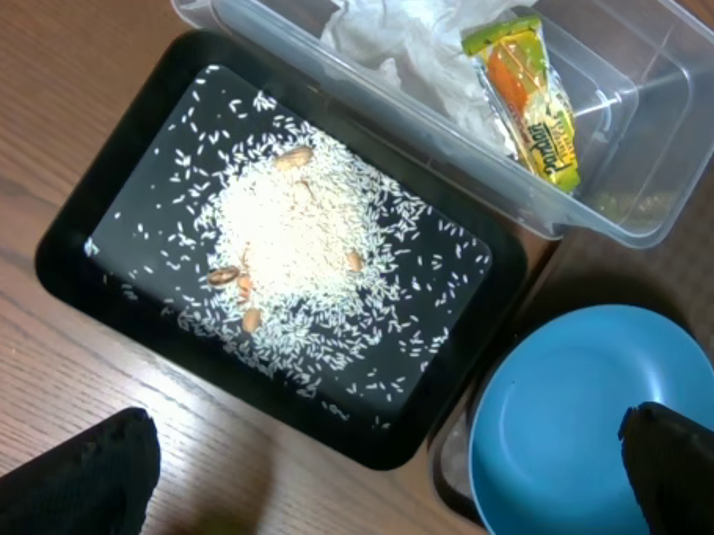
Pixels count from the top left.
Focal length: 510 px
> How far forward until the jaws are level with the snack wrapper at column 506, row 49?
About 28.3 cm along the axis.
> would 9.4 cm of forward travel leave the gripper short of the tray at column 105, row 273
Yes
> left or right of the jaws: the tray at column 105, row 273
From what I can see, left.
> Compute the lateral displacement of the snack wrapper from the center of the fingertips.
Best guess: 7.8 cm to the right.
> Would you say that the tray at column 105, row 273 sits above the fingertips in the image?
Yes.
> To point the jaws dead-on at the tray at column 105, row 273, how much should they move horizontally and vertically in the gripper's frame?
Go 18.6 cm to the left and 8.8 cm down.
